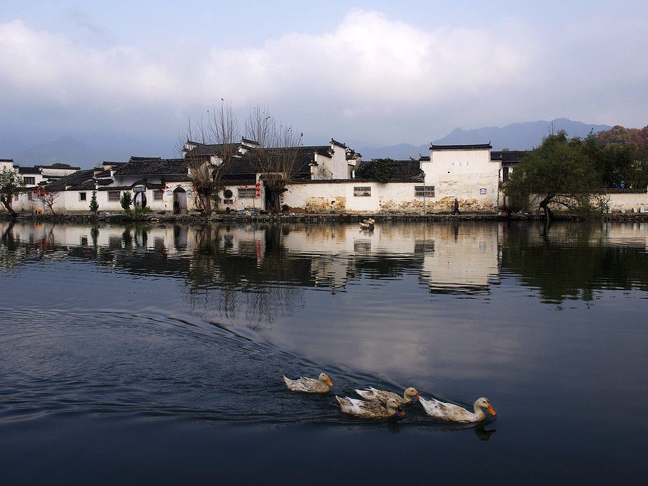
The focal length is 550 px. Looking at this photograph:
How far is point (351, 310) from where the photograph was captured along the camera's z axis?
33.1 ft

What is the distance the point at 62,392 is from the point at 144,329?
8.13 ft

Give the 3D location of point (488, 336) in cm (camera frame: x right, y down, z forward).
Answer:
(248, 142, 832)

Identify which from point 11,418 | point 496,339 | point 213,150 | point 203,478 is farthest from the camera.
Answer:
point 213,150

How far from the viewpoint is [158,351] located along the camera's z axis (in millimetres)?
7660

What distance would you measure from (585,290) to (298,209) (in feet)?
96.4

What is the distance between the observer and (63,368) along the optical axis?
6.99 metres

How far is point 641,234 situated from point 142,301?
2238cm

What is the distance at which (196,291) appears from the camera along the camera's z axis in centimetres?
1180

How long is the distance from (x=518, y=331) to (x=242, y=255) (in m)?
11.1

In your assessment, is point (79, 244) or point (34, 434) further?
point (79, 244)

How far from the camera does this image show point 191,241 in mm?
23454

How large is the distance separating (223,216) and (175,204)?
5354 millimetres

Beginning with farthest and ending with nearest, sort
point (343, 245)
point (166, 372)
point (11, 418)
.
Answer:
point (343, 245) > point (166, 372) > point (11, 418)

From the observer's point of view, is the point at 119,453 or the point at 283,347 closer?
the point at 119,453

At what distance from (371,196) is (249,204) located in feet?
28.6

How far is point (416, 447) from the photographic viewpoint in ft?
17.2

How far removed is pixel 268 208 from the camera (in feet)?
132

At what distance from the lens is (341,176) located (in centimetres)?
4871

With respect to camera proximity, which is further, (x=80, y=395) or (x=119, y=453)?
(x=80, y=395)

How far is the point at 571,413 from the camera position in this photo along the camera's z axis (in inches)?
227

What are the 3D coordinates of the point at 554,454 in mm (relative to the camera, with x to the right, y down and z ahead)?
(2099, 1927, 5006)

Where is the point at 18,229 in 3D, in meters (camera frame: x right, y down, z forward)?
(-17.77, -0.77, 32.24)
